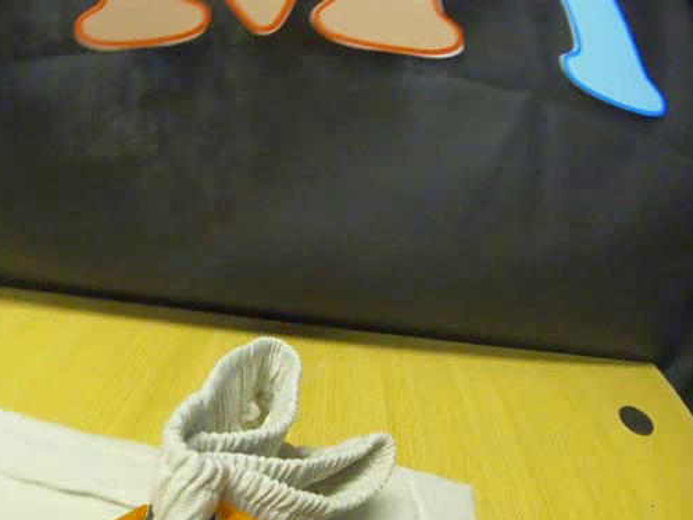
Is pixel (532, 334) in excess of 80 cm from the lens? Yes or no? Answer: no
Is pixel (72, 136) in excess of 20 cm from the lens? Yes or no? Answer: yes
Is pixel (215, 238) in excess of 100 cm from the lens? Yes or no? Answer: no
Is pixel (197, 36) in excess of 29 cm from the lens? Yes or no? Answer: yes
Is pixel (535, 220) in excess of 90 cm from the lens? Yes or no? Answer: no
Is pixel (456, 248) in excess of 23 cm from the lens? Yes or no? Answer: yes
